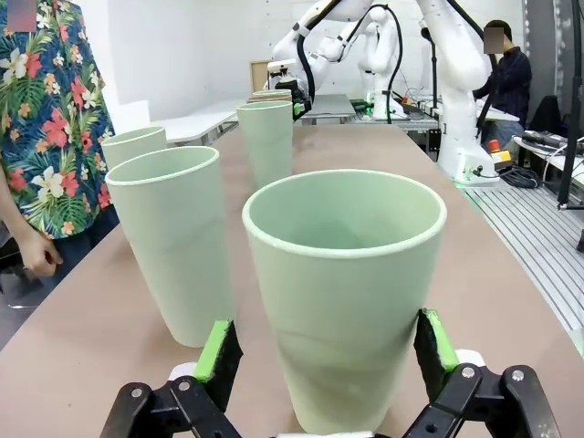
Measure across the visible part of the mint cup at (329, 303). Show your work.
Physical span ≈ 7.1 cm
Edge pixels: (268, 319), (429, 279)
Span in the image = √((429 − 268)² + (319 − 279)²) = 166 px
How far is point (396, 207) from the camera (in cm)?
16.7
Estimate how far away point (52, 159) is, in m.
0.62
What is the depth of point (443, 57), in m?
0.80
